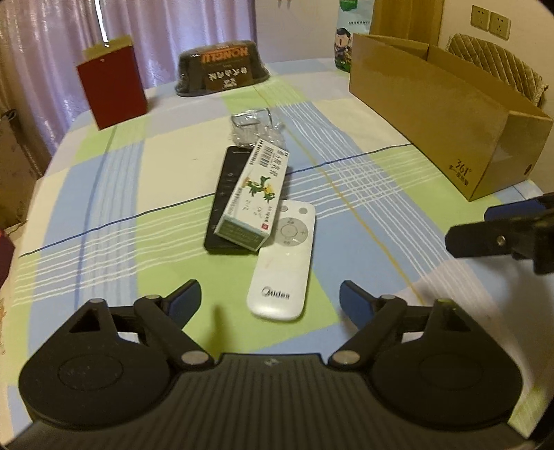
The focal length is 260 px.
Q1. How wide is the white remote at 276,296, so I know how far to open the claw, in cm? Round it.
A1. 4cm

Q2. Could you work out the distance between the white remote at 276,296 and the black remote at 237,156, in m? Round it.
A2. 0.18m

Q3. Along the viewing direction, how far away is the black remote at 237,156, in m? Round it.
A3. 0.29m

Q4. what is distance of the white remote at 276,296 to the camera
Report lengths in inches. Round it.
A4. 7in

